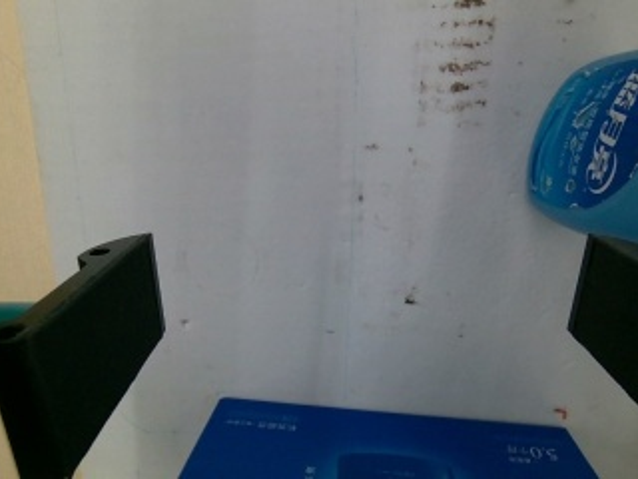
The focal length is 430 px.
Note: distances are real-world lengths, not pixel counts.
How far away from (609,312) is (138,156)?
26.5 centimetres

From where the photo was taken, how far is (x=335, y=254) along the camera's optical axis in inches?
11.08

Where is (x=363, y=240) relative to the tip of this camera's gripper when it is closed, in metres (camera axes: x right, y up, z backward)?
(0.017, 0.007, -0.164)

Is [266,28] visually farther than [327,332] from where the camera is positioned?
No

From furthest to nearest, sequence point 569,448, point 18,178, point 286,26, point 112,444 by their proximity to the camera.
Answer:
point 112,444
point 18,178
point 569,448
point 286,26

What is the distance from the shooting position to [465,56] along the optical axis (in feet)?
0.805

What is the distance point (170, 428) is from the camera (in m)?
0.326

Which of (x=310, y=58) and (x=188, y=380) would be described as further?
(x=188, y=380)

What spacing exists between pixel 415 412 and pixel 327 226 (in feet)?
0.485

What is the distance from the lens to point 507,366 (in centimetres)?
29.1

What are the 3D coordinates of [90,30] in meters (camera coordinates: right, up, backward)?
(-0.136, 0.125, -0.259)

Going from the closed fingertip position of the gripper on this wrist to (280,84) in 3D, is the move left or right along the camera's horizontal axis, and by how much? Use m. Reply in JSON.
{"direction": "left", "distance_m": 0.035}

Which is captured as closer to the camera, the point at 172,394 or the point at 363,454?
the point at 363,454

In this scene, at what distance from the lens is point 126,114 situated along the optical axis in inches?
10.63

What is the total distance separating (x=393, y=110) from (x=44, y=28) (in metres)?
0.215

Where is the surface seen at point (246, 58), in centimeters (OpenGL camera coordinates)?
(-4.3, 10.7, -25.6)

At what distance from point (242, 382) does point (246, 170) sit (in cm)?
15.1

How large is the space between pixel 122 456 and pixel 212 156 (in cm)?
24.4

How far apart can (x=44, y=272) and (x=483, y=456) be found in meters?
0.329

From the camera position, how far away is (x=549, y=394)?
0.964ft

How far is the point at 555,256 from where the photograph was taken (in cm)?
27.0

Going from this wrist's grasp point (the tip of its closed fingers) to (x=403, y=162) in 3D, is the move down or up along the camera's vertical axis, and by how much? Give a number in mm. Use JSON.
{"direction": "up", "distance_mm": 54}

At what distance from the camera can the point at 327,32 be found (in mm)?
249

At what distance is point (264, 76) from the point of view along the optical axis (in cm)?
25.8

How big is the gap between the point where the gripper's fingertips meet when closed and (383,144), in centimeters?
16.4

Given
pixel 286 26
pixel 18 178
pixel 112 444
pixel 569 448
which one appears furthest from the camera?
pixel 112 444

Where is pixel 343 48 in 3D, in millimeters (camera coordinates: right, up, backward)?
(15, 110, -250)
